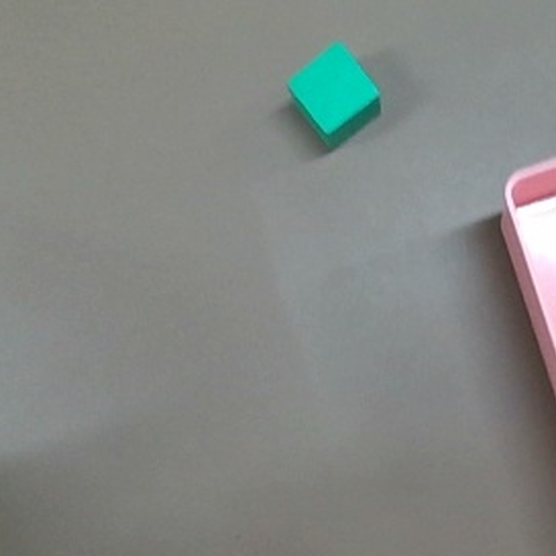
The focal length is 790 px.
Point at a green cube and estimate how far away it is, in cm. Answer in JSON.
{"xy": [335, 90], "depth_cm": 56.2}
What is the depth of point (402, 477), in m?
0.625
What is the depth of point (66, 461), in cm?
64.6
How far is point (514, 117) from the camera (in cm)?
60.1
